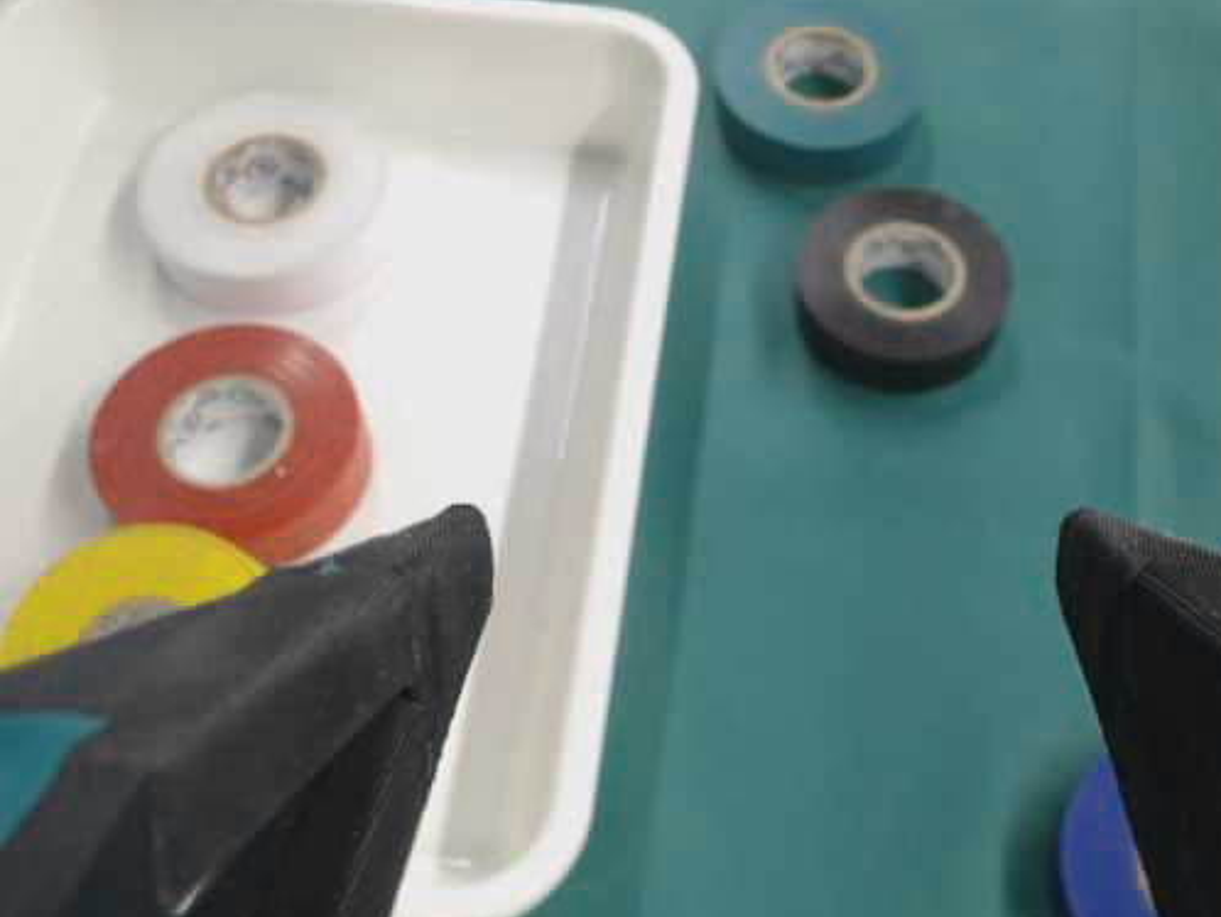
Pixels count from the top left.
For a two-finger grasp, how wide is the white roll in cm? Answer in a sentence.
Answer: The width across the white roll works out to 7.4 centimeters.
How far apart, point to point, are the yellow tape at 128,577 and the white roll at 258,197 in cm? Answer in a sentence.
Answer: From the yellow tape at 128,577 to the white roll at 258,197 it is 14.5 centimeters.
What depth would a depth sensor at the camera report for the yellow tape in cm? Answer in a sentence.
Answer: From the lens, the yellow tape is about 39.8 centimeters away.
